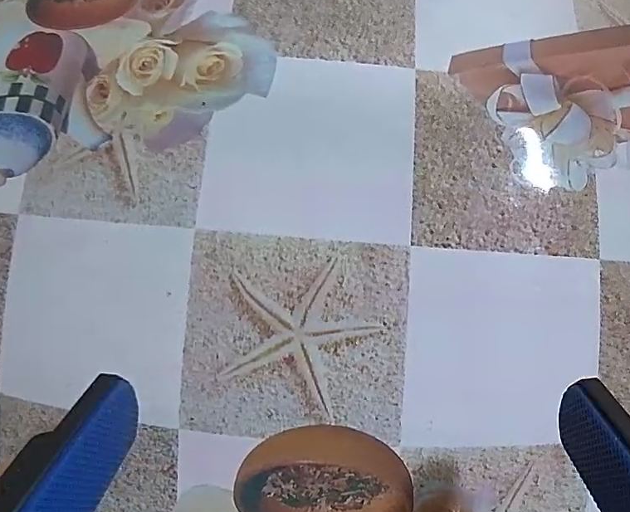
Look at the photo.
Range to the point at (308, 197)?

15.6 cm.

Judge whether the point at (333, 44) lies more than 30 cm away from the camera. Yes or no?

No.

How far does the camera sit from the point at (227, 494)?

14.1 cm.

